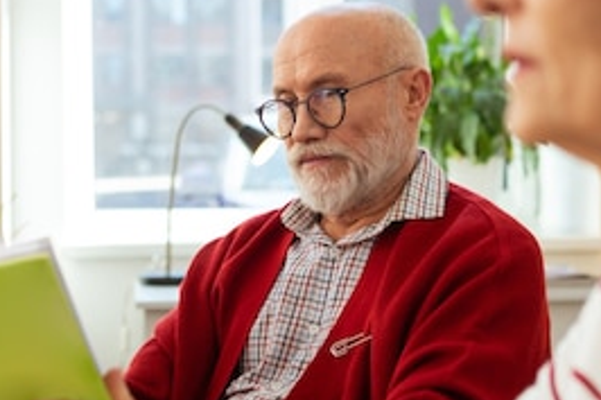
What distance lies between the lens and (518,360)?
1.59 metres

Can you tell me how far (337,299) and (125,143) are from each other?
93.5 inches

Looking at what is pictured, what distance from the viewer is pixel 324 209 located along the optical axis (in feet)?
6.47

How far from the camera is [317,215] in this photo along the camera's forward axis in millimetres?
2060

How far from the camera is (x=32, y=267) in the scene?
1.01 m

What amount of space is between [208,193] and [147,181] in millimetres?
215

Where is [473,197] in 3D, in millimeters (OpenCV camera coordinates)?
(270, -4, 1863)

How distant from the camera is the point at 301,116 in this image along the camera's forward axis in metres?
2.04

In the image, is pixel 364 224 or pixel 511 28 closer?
pixel 511 28

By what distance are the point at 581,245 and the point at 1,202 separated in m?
1.83

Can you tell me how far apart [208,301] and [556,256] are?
213 centimetres

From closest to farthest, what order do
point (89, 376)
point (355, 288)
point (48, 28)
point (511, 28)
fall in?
1. point (511, 28)
2. point (89, 376)
3. point (355, 288)
4. point (48, 28)

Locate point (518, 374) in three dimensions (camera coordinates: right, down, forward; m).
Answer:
(0.29, 0.23, 1.58)

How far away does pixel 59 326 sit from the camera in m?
1.05

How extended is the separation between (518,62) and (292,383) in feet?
3.17

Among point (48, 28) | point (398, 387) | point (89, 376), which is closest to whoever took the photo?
point (89, 376)

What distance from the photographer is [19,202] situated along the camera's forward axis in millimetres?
3784

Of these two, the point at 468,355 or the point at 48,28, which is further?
the point at 48,28

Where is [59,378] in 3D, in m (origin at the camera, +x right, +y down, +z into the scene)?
(-0.21, 0.16, 1.07)

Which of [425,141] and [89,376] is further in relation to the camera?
[425,141]

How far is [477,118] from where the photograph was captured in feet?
12.2

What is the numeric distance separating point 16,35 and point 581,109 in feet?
10.3

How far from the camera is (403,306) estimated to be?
5.51 ft
